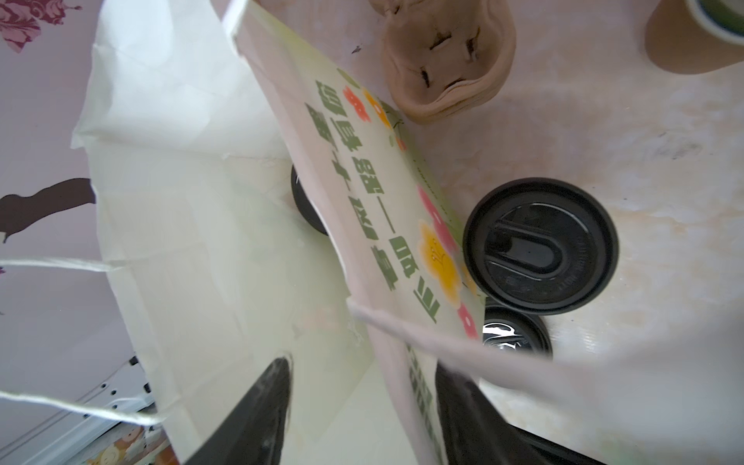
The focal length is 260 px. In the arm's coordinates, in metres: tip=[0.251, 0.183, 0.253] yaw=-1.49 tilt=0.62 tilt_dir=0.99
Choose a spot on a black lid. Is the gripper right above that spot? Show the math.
Black lid: at (541, 247)
Spot straight below the gripper: (460, 245)
Gap right in the picture ≈ 0.065 m
Gap up in the picture ≈ 0.026 m
Picture right, in the arm's axes = (cos(yaw), sin(yaw)) = (cos(-1.49), sin(-1.49)) = (0.081, -0.997)
Picture up, in the arm's axes = (-sin(yaw), cos(yaw)) = (0.997, 0.081)
Move = gap right · picture right + gap up · picture up = 0.065 · (0.081, -0.997) + 0.026 · (0.997, 0.081) = (0.031, -0.063) m
Goal = tip + move = (0.251, 0.183) + (0.031, -0.063) = (0.282, 0.120) m
Distance to move = √(0.031² + (-0.063)²) = 0.070 m
Lined up (within 0.02 m)? 0.070 ≥ 0.02, so no
